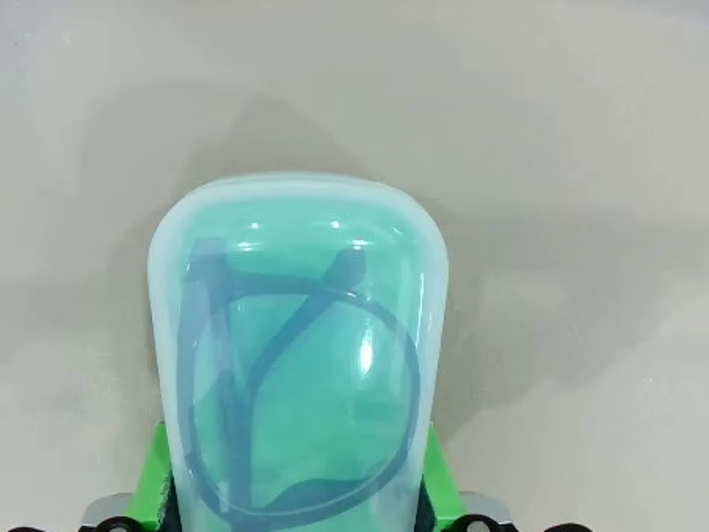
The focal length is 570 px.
Between the surface at [301, 82] and the mint green case at [297, 393], what's the distance? In inches, please. Roughly is fine. Just the number.
Answer: 3
How much distance lies between the surface at [76, 389] and the surface at [607, 98], point to point? In inches, please. Roughly is fine. Just the number.
Answer: 7
Tell me how far into the scene the mint green case at [297, 393] sits, measured from the camera. In inches, please. Roughly is fine. Just the number.
Answer: 4
depth check: the surface at [327, 275] vs the surface at [695, 316], which is farther
Answer: surface at [695, 316]
Between the surface at [684, 18] and the surface at [695, 316], how far is it? In inches, please. Roughly is fine. Just the number.
Answer: 4
From the camera's point of view, which is nearer: the surface at [284, 349] or the surface at [76, 389]?
Answer: surface at [284, 349]
